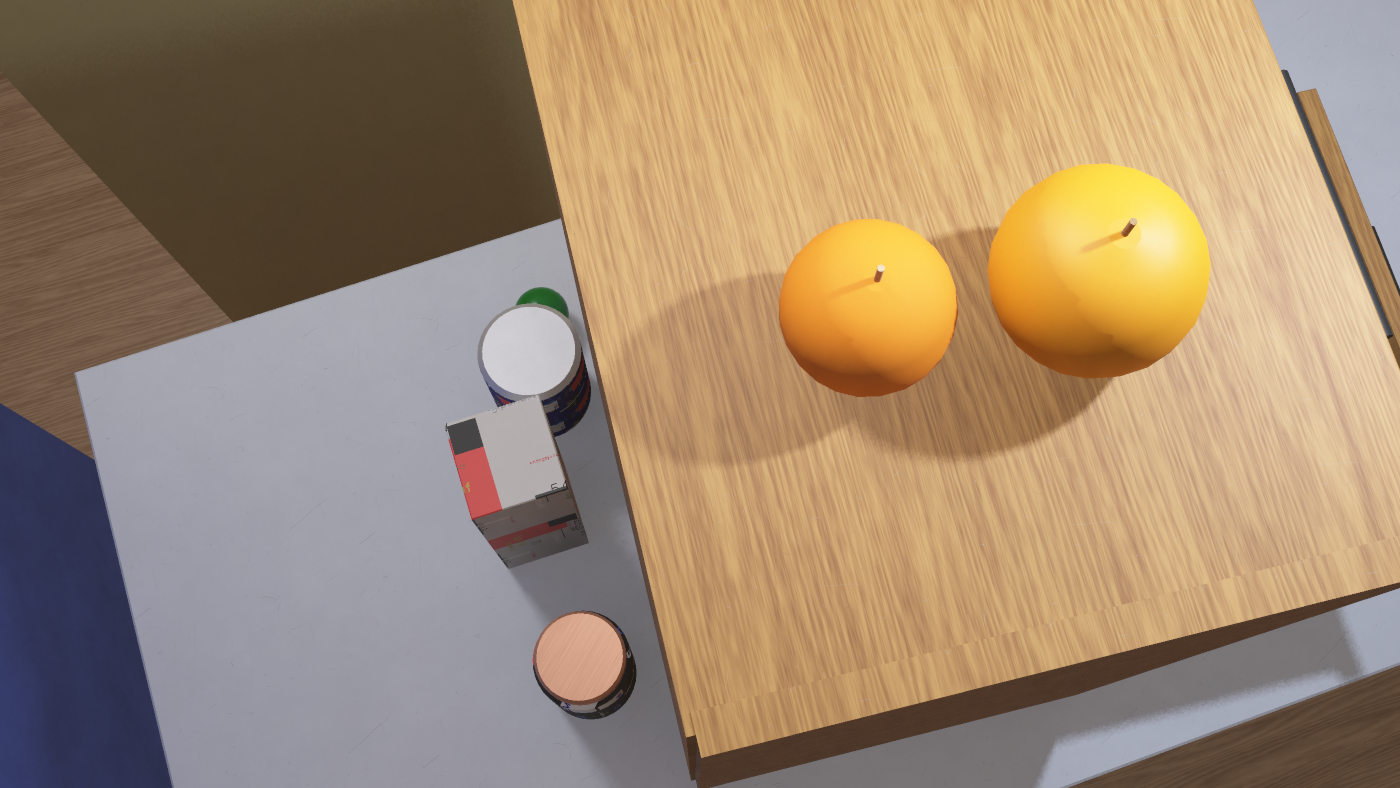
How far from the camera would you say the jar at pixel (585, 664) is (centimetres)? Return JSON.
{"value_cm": 95.8}

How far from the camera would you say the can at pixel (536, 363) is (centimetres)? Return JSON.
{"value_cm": 102.7}

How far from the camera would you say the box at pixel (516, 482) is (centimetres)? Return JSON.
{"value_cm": 92.3}

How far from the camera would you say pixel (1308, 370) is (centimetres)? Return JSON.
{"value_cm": 54.3}

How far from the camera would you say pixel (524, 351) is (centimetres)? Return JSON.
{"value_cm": 103.0}

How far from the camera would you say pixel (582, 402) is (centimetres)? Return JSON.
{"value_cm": 109.7}

